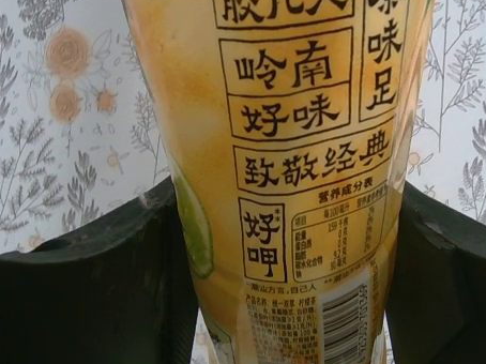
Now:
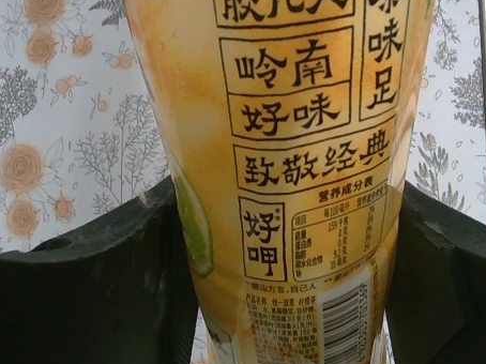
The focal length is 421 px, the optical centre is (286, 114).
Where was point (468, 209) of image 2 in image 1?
out of view
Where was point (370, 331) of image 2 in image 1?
on the gripper
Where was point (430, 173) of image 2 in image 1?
out of view
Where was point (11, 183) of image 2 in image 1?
[56, 66]
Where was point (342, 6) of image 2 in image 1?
moved
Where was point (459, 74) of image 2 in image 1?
out of view
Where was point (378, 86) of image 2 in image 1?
on the gripper
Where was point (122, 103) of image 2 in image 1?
hidden
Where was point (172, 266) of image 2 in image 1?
on the gripper
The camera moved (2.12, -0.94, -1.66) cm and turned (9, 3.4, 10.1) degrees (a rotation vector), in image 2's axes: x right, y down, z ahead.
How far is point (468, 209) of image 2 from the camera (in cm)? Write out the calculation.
In image 1: out of view, so can't triangulate
Estimated depth ≈ 30.7 cm
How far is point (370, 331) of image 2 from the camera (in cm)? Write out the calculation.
In image 1: it moves with the camera, so can't triangulate
Estimated depth ≈ 9.7 cm
